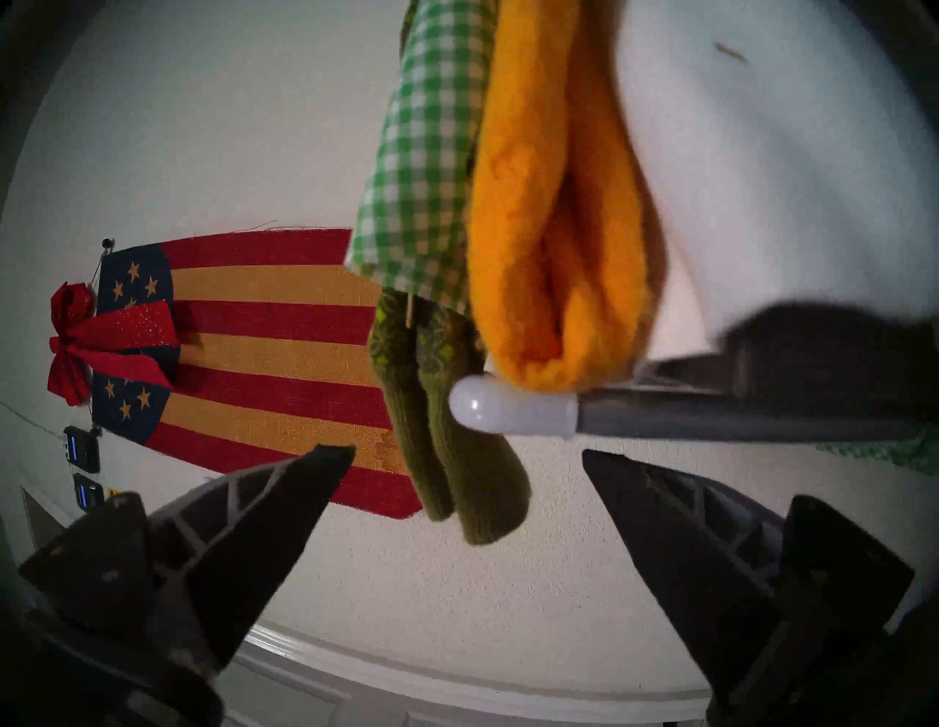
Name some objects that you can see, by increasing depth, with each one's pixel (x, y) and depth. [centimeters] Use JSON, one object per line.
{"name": "orange fabric cloth", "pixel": [559, 296], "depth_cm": 7.5}
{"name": "green checkered cloth", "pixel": [409, 236], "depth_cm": 8.2}
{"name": "green sock", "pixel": [391, 345], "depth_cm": 11.0}
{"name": "green fabric", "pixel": [452, 466], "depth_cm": 11.4}
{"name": "green sock", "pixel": [490, 489], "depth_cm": 11.6}
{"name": "american flag", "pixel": [271, 363], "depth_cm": 45.1}

